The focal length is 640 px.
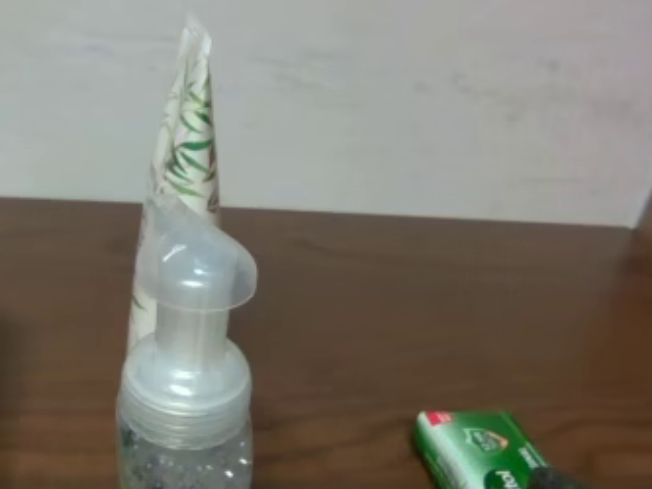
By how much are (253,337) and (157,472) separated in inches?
10.08

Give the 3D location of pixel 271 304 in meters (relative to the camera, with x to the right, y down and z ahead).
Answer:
(-0.042, 0.045, 0.477)

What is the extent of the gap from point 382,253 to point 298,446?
27.1 centimetres

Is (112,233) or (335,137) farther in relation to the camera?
(335,137)

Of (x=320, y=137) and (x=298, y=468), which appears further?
(x=320, y=137)

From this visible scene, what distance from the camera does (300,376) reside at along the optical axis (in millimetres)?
406

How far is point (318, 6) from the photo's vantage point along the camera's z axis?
1.812 ft

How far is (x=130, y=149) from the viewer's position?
569mm

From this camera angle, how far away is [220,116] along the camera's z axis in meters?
0.57

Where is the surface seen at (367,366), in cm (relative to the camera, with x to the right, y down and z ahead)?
(2.6, 8.2, 43.1)

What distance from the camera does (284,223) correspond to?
608 mm

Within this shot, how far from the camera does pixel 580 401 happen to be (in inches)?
17.42

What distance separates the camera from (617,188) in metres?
0.72

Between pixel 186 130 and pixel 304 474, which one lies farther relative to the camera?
pixel 304 474

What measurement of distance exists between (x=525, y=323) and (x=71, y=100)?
1.367 feet

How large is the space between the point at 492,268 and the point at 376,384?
22.6 centimetres

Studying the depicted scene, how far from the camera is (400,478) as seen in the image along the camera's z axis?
34.5 cm

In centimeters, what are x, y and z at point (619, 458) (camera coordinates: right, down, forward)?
(16.7, 12.5, 39.8)

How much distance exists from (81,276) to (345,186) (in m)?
0.28

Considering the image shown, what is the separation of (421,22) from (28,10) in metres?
0.33

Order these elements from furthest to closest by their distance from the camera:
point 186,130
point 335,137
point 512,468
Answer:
point 335,137, point 512,468, point 186,130

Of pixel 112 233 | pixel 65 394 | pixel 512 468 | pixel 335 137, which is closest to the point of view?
pixel 512 468

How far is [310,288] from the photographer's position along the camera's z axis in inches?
20.06
